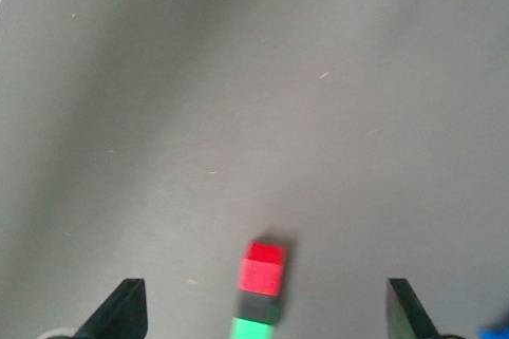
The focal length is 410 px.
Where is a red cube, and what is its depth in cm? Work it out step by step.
Pixel: (262, 268)
Opposite edges: (258, 292), (266, 244)
Span in pixels = sqrt((266 - 258)**2 + (292 - 244)**2) = 49 px
Actual span ~ 4.7 cm
Distance from the camera = focal length * actual span / span in pixels = 410 * 4.7 / 49 = 39.3 cm
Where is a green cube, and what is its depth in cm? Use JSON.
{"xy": [250, 335], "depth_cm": 42.0}
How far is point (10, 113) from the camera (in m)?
0.415
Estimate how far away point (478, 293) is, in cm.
41.3
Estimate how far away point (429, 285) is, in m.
0.416
